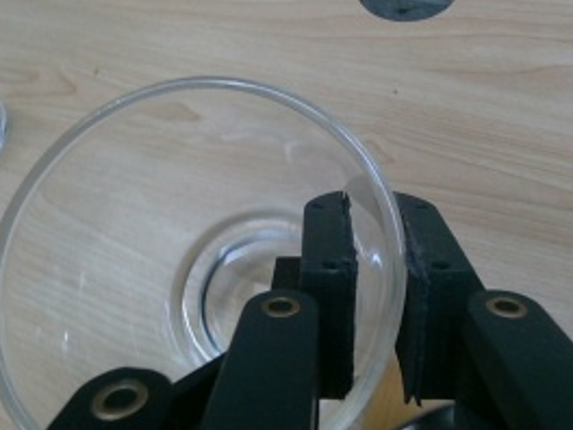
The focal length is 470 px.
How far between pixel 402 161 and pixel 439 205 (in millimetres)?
23

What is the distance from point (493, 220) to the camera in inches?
6.50

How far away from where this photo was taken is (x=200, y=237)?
17.3 centimetres

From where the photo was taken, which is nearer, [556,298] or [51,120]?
[556,298]

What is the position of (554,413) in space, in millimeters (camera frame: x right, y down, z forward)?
(29, 22, 49)

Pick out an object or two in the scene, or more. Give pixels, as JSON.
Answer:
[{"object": "glass", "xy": [194, 268]}]

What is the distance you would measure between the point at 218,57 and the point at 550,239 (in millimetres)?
164

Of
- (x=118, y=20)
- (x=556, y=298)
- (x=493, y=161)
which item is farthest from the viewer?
(x=118, y=20)

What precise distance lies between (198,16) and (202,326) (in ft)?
0.524

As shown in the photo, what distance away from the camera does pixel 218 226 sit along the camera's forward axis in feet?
0.564

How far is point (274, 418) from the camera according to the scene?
53 millimetres

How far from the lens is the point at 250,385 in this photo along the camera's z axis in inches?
2.27

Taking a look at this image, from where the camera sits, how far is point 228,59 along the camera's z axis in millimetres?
223

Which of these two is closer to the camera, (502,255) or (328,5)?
(502,255)

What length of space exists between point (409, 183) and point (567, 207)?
5.7cm

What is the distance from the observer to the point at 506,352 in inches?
2.32

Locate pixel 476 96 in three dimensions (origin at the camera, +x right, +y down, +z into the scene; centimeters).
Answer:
(7.9, -4.9, 18.9)

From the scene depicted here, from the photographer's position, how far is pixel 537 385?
0.174ft
